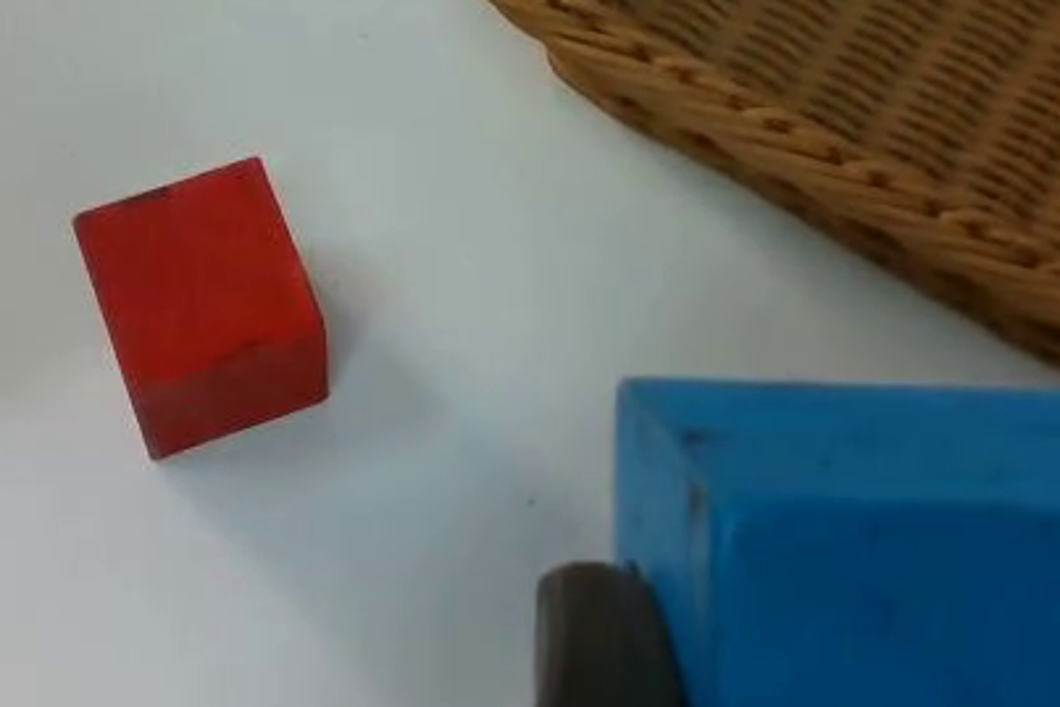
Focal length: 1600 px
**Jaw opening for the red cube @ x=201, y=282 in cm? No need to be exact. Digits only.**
5

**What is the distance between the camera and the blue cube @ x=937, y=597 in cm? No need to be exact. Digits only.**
9

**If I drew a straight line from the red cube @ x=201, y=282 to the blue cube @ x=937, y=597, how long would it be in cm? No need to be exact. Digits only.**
30

